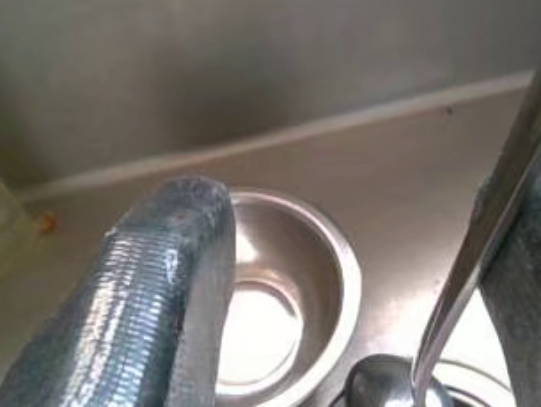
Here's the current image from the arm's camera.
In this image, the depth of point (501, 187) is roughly eighty-four millimetres.
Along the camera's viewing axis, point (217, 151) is four hundred twelve millimetres out.
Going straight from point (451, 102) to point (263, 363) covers one hundred eighty-five millimetres.
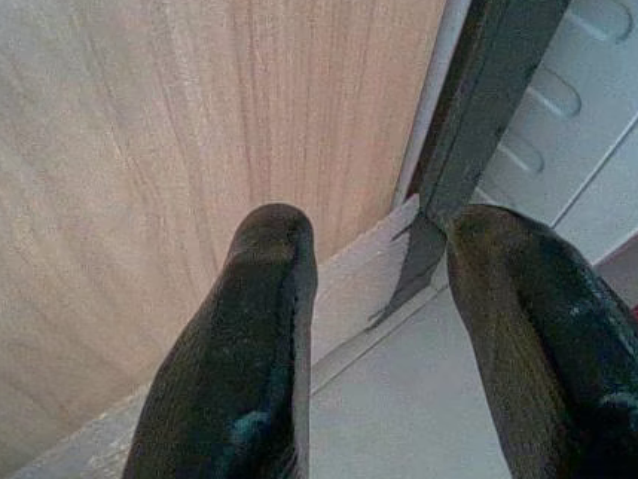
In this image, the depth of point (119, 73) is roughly one hundred ninety millimetres.
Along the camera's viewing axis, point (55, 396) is three hundred forty-four millimetres out.
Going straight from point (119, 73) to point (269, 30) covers sixty-two millimetres.
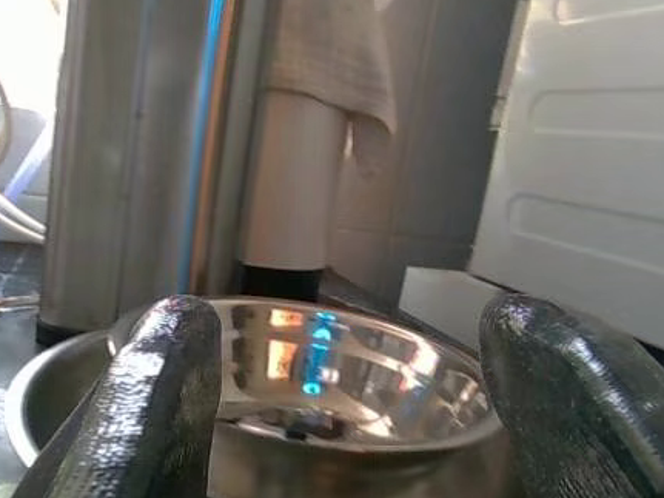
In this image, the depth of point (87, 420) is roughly sixty-two millimetres.
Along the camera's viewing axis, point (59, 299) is three hundred thirty-two millimetres out.
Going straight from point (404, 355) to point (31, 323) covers two hundred thirty-five millimetres.
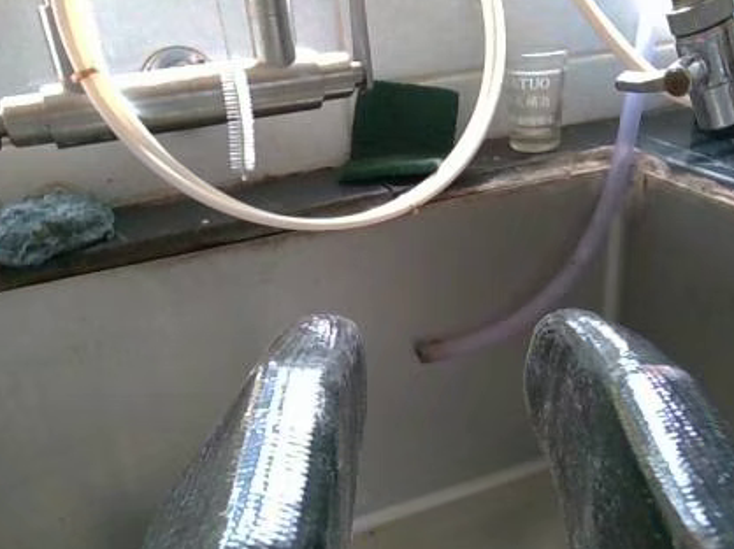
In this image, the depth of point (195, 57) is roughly three hundred ninety-three millimetres.
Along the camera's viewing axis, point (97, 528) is four hundred eleven millimetres out.
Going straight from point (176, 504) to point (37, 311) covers three hundred twenty-six millimetres.
